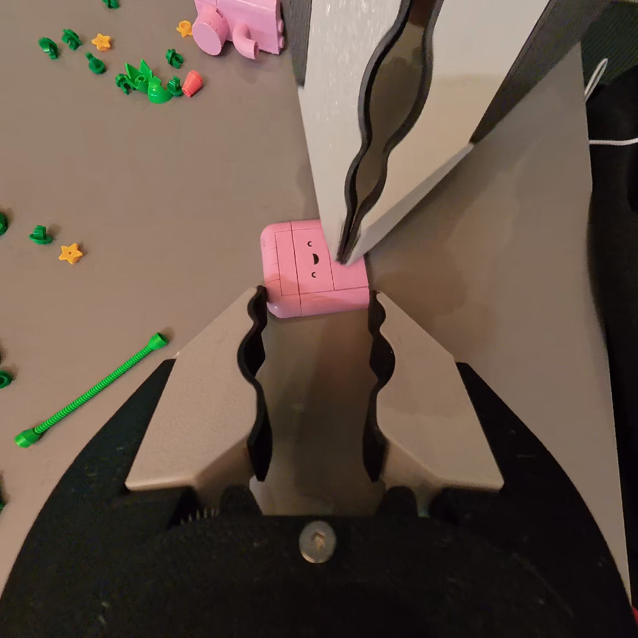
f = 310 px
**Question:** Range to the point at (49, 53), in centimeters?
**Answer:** 17.7 cm.

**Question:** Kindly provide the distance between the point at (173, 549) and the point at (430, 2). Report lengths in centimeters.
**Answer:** 18.9 cm.

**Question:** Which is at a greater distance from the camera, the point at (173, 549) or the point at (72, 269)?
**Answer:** The point at (72, 269).

